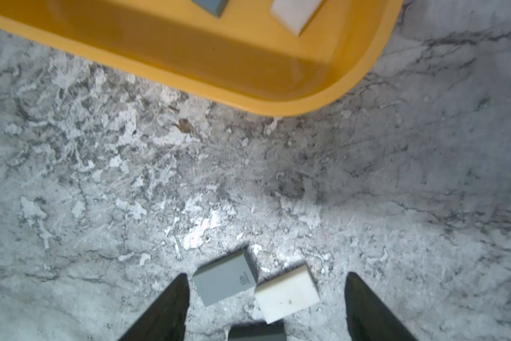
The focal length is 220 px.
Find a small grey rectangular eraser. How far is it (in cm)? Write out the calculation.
Position in the image: (230, 275)
Edges: (197, 289), (253, 265)
Apparent size = sqrt((253 - 197)^2 + (289 - 265)^2) = 61 px
True size ≈ 4.7 cm
Distance from the camera = focal length * true size / apparent size = 220 * 4.7 / 61 = 17.0 cm
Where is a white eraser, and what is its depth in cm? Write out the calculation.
Position in the image: (285, 294)
Edges: (259, 307), (313, 282)
Apparent size = sqrt((313 - 259)^2 + (307 - 282)^2) = 60 px
True size ≈ 4.5 cm
Distance from the camera = focal length * true size / apparent size = 220 * 4.5 / 60 = 16.5 cm
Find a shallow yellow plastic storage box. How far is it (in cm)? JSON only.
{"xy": [235, 59], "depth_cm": 16.1}
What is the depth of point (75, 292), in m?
0.188
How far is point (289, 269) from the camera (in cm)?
17.2
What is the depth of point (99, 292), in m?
0.186
